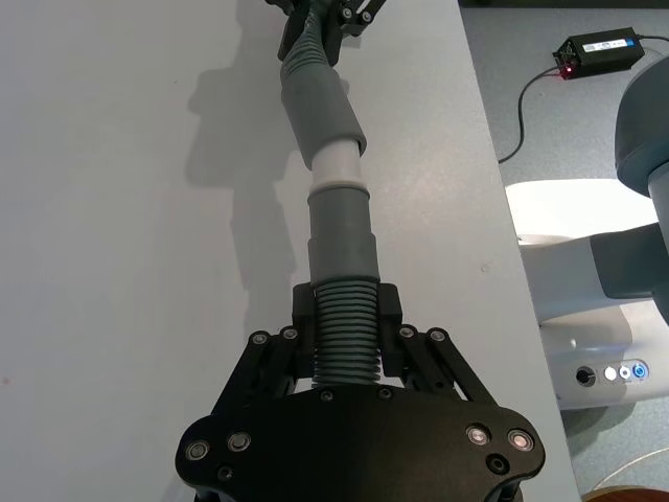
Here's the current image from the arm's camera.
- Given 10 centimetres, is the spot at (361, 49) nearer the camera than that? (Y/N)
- N
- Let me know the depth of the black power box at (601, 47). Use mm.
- about 1197 millimetres
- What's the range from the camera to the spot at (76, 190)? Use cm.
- about 24.0 centimetres
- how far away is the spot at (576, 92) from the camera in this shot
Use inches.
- about 47.2 inches
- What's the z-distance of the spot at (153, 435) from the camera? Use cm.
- about 20.1 centimetres
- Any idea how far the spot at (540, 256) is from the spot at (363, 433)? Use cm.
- about 63.1 centimetres
